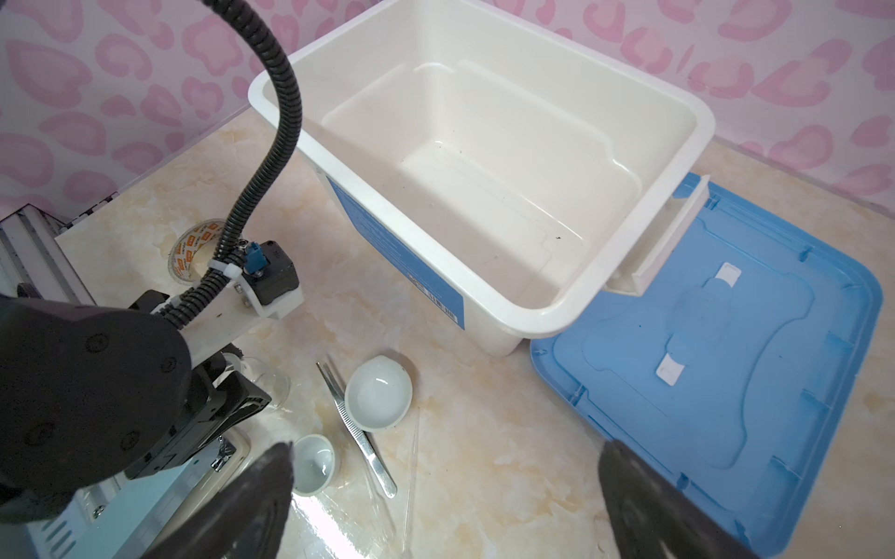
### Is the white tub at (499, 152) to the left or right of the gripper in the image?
Right

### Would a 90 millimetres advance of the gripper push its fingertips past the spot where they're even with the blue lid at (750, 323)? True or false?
False

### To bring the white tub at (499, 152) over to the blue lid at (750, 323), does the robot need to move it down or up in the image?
Down

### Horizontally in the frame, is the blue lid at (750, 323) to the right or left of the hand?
Right

